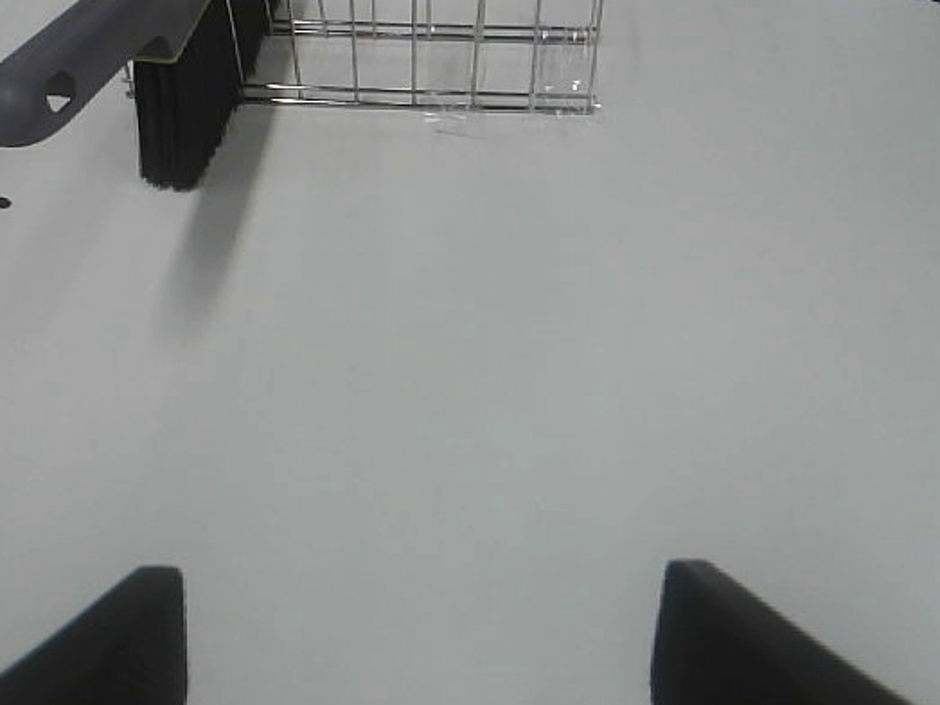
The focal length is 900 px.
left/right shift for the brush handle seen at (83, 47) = 5.2 inches to the left
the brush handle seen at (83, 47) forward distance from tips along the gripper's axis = 12.1 inches
